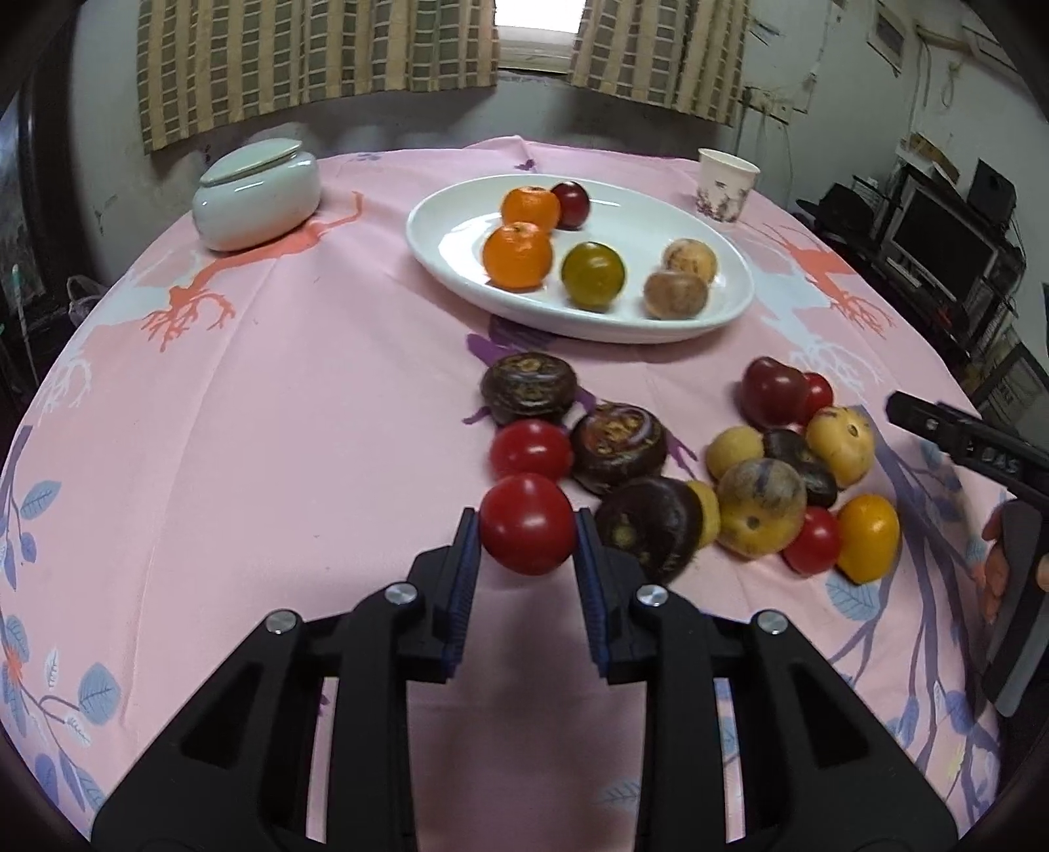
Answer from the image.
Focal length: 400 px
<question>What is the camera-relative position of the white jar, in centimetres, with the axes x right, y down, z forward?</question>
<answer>-22.6, -19.8, 25.3</answer>
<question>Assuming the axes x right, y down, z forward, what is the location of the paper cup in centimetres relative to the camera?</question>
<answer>21.7, -25.4, 33.8</answer>
